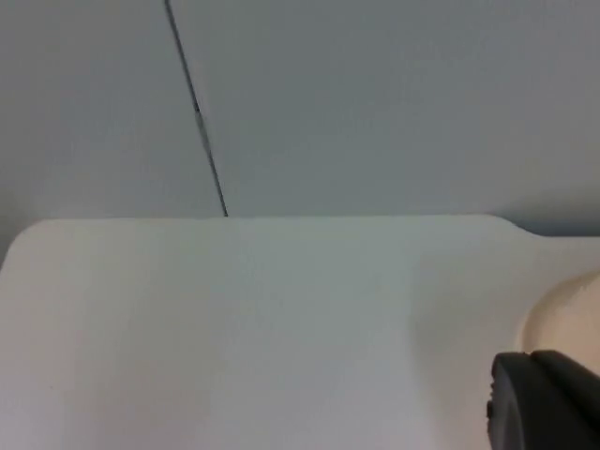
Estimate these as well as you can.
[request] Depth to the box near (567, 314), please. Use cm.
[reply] 32.9 centimeters
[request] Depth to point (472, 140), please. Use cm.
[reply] 49.5 centimeters
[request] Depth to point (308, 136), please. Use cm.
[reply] 49.3 centimeters
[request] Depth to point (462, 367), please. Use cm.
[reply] 48.9 centimeters
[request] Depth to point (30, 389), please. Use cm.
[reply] 49.7 centimeters
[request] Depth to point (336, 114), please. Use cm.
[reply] 47.1 centimeters
